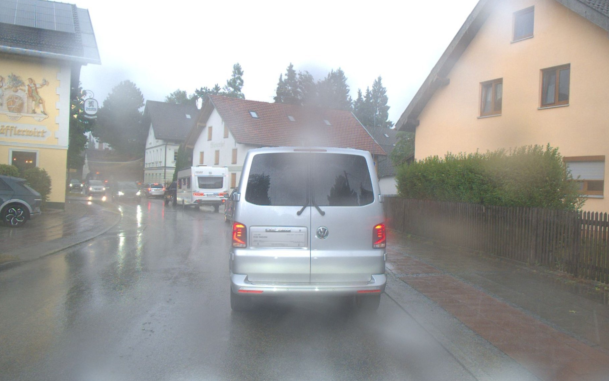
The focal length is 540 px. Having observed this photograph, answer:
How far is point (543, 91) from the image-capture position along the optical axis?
16865mm

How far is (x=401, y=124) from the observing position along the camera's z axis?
72.9ft

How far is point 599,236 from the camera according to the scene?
8133 millimetres

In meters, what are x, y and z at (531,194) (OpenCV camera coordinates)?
(4.34, 0.07, 10.23)

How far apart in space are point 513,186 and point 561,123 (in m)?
6.84

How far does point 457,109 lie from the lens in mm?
20124

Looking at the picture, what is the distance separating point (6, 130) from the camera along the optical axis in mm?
24048

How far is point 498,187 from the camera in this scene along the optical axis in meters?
11.5

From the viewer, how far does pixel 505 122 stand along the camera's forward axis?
59.2 feet

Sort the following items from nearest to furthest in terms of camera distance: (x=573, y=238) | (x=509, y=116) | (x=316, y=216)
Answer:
(x=316, y=216), (x=573, y=238), (x=509, y=116)

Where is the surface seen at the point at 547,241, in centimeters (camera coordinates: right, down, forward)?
(435, 88, 961)

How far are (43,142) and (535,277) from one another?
73.7 feet

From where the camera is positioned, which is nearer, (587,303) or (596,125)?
(587,303)

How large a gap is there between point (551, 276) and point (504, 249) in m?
2.07

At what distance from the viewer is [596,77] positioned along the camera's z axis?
49.5 feet

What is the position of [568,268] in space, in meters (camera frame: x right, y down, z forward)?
(4.39, 1.24, 8.94)

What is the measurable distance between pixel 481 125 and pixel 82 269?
14.2 m

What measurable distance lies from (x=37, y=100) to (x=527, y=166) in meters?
22.2

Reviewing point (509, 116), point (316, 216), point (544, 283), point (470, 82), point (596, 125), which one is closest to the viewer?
point (316, 216)

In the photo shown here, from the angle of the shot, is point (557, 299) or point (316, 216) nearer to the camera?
point (316, 216)

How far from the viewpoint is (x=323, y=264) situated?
5.88 m

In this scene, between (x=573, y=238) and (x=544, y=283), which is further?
(x=573, y=238)

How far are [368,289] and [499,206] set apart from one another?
6.33m
